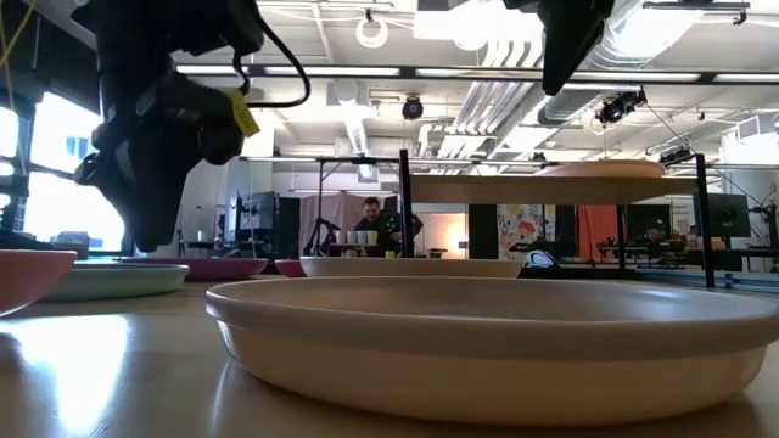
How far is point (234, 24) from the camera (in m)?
0.309
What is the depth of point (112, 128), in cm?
30.5
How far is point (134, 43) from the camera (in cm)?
31.1
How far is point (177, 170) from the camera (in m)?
0.309
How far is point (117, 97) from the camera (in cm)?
30.2
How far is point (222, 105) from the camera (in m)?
0.280
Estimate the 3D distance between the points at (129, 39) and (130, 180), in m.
0.116
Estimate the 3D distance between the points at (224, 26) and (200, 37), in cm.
2.3
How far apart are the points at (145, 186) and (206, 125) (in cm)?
7.9
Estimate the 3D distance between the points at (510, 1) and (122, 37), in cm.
38.3
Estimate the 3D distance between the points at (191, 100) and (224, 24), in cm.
8.4
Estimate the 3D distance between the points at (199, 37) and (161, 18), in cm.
2.8
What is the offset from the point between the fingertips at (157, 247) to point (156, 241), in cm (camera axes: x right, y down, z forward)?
0.8, -0.6, -1.5
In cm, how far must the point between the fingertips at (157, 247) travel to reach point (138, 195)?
4.7
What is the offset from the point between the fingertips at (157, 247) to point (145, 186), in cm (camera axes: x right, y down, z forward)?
0.4, -4.6, -2.3
